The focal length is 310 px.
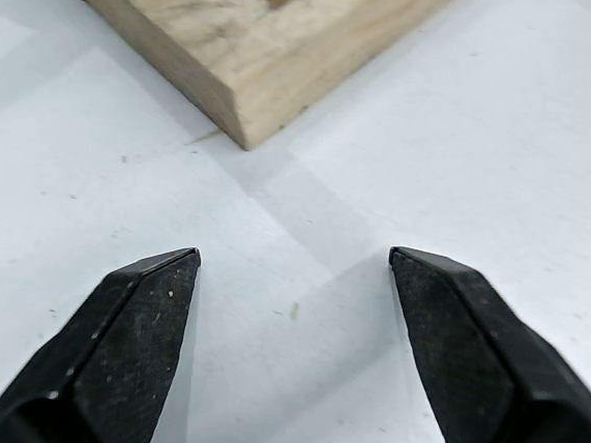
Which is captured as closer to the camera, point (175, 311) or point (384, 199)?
point (175, 311)

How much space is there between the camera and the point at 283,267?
103 millimetres

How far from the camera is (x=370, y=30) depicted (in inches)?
4.75

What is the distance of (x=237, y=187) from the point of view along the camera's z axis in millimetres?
116

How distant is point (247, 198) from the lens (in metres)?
0.114

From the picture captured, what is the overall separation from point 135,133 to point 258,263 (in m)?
0.074

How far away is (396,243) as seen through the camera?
0.346ft

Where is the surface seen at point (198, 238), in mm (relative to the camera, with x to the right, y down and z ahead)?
(-34, 6, 109)

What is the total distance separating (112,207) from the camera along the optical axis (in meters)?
0.114

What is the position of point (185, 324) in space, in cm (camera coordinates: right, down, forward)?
(-3.0, 2.8, 8.4)

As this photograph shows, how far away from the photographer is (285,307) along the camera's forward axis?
9.8 centimetres

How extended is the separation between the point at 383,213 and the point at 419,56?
0.246 feet

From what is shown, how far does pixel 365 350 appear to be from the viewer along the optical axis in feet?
0.301

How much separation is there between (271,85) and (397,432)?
109 mm

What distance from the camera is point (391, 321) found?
0.095m

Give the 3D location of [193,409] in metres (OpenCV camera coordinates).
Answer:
(-0.029, 0.053, 0.087)

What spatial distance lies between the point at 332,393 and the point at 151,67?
0.145m

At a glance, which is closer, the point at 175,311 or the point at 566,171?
the point at 175,311

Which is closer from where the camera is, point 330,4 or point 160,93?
point 330,4

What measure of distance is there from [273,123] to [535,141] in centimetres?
9.9

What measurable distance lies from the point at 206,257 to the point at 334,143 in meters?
0.063
